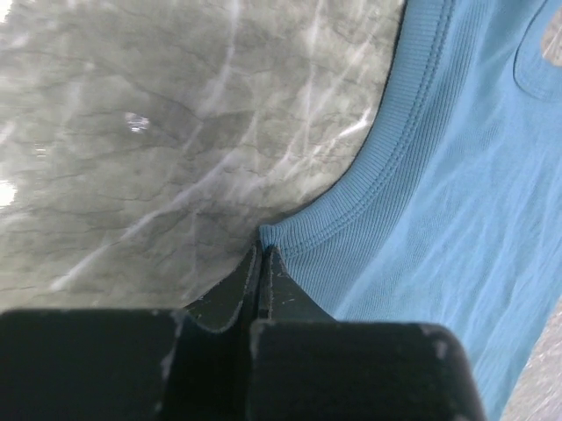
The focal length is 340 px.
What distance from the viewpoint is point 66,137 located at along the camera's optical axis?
0.11m

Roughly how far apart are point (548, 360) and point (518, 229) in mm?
302

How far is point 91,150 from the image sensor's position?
0.361 ft

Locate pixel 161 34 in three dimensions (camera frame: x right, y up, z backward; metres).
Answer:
(-0.037, 0.056, -0.107)

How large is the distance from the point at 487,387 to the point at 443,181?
294 mm

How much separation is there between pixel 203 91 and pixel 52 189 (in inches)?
2.31

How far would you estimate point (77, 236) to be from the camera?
11.8 centimetres

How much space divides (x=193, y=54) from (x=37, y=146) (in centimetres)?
5.6

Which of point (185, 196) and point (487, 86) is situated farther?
point (487, 86)

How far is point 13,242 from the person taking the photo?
0.11 meters

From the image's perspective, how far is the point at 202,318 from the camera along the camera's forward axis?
0.07 m

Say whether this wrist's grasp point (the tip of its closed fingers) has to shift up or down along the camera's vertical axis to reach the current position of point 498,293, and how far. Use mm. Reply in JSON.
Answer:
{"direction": "down", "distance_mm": 50}

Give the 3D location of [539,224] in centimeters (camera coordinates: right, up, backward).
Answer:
(20.8, -1.0, -27.2)

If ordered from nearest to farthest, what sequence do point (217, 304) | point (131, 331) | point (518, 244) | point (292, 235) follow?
point (131, 331)
point (217, 304)
point (292, 235)
point (518, 244)

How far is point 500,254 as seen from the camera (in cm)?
26.0

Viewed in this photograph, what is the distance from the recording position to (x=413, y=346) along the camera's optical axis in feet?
0.10

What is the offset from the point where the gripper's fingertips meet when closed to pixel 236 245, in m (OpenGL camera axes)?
(-0.013, 0.004, 0.000)

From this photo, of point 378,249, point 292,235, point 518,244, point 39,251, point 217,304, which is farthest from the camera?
point 518,244

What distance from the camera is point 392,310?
21.9cm

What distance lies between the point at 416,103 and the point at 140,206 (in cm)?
12.7

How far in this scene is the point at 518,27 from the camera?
6.60 inches

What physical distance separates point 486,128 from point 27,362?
0.716ft

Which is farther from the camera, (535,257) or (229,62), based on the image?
(535,257)

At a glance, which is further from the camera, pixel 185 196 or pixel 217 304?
pixel 185 196

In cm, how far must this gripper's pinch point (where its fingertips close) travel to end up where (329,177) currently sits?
4.6

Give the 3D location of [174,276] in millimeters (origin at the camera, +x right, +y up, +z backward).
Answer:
(-44, -26, -142)

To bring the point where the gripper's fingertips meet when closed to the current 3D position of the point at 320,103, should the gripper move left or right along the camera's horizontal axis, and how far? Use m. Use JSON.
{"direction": "right", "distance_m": 0.023}
